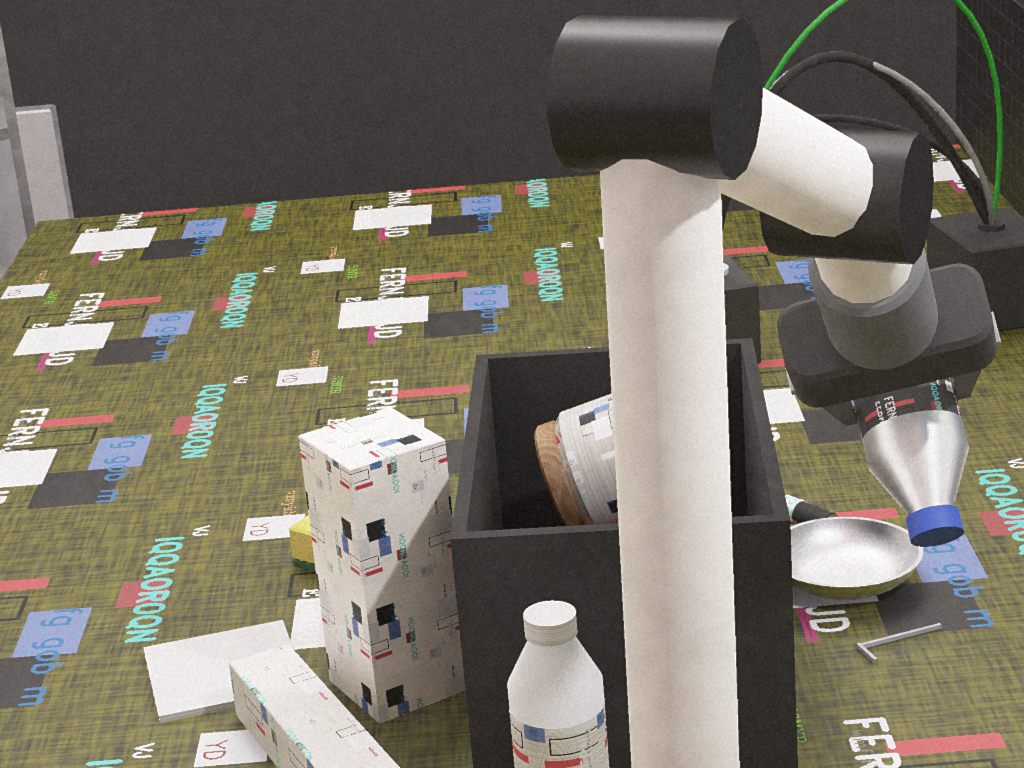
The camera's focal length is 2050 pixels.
<question>What's the camera depth reading for pixel (x=847, y=10)?</question>
<answer>3.95 m</answer>
<question>Between the bottle near (x=556, y=695) and the tile near (x=205, y=668), what's the distance?</question>
<answer>0.36 m</answer>
<question>Say the depth of the bowl near (x=851, y=557).</question>
<answer>1.50 m</answer>
<question>Looking at this photo, what's the depth of the box near (x=384, y=561)?</question>
<answer>1.31 m</answer>
<question>Compare the depth of the bottle near (x=556, y=695) and pixel (x=462, y=718); which is closer to the camera?</question>
<answer>The bottle near (x=556, y=695)</answer>
<question>Which object lies further away from the lens, pixel (x=345, y=558) or pixel (x=111, y=120)?</question>
<answer>Pixel (x=111, y=120)</answer>
<question>Which is nearest the camera out of pixel (x=932, y=529) and the tile near (x=205, y=668)?</question>
<answer>Pixel (x=932, y=529)</answer>
<question>Where along the depth axis is pixel (x=372, y=707), counting from the camera?</question>
<answer>1.35 m</answer>
